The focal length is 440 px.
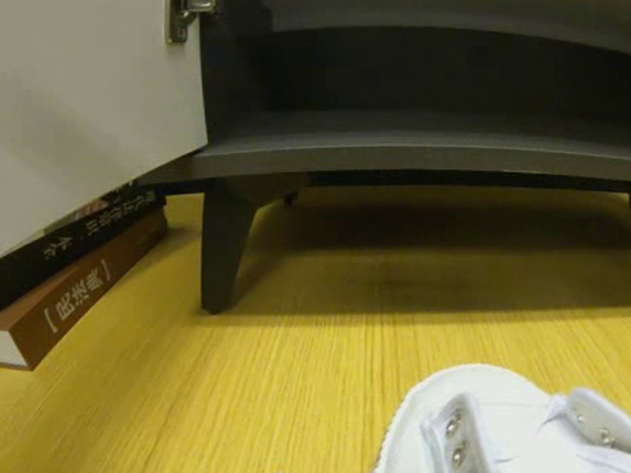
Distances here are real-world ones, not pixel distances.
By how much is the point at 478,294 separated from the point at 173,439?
8.64 inches

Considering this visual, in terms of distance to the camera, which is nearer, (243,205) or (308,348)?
(308,348)

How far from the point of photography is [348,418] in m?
0.189

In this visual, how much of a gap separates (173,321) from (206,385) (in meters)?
0.083

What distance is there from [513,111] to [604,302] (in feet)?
0.923

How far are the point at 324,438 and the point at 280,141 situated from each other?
0.192 meters

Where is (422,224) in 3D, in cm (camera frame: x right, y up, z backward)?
(10.3, 1.5, -41.2)

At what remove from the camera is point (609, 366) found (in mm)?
189

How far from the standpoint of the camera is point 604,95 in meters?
0.417

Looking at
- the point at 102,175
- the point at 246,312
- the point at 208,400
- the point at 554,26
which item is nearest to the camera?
the point at 102,175

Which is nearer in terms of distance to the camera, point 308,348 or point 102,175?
point 102,175

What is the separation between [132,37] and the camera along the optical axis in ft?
0.561

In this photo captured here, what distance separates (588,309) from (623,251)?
0.129 metres

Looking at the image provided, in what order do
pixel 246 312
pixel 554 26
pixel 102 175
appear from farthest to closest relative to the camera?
pixel 554 26
pixel 246 312
pixel 102 175

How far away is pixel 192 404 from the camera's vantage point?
209mm

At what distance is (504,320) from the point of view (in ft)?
0.812

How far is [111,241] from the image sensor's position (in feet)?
1.210

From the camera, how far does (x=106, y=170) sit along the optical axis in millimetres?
169

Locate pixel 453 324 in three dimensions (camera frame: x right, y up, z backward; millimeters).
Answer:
(84, -61, -250)

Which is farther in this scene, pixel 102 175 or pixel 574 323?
pixel 574 323

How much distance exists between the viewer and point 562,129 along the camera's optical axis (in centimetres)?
30.3

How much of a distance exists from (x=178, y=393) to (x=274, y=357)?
0.201 ft

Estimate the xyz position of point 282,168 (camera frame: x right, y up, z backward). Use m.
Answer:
(-0.019, 0.044, -0.247)
